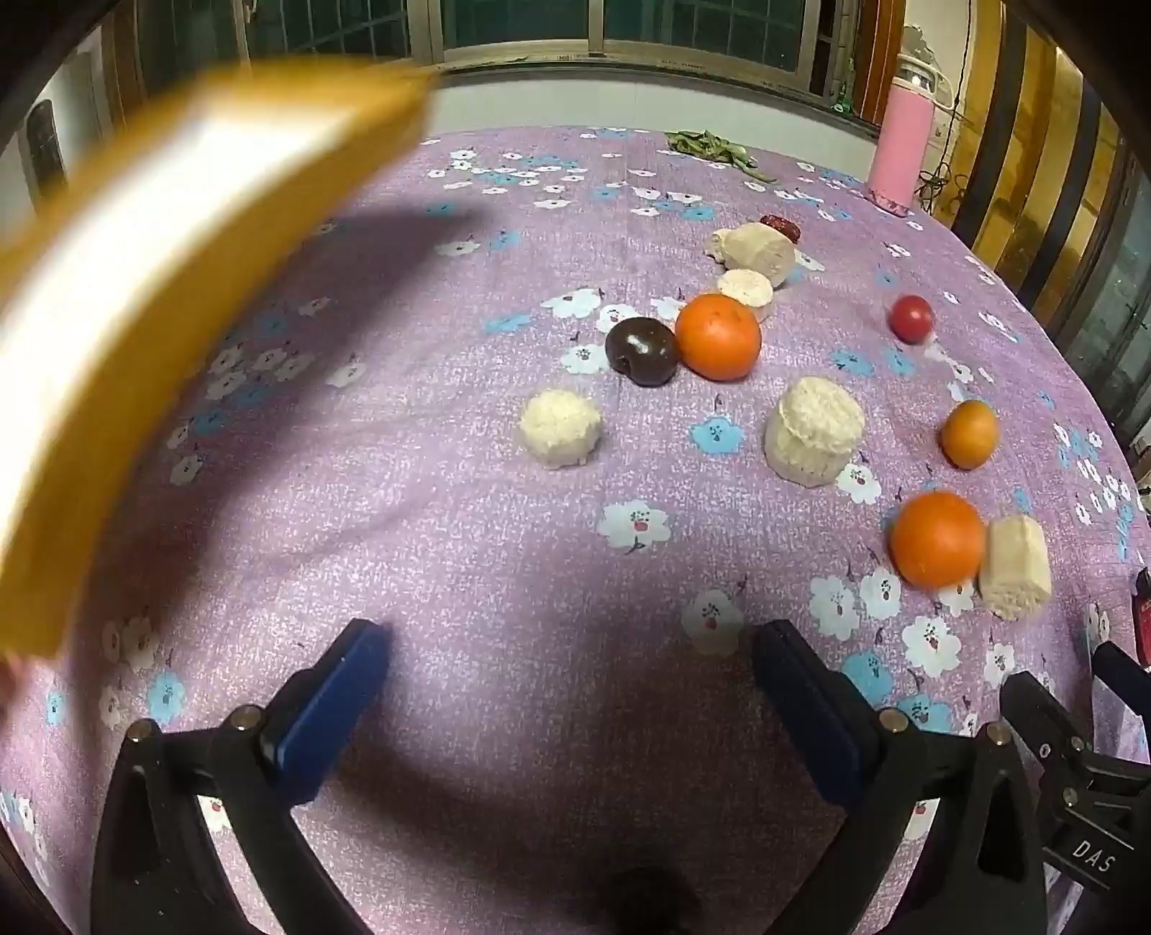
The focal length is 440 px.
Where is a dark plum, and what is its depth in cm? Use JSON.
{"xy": [643, 353], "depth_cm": 15.0}
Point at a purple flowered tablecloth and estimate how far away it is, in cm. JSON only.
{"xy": [468, 540], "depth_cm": 12.5}
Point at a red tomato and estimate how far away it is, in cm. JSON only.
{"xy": [910, 318], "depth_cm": 17.8}
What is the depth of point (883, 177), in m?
0.334
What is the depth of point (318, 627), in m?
0.109
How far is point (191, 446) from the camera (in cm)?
14.8
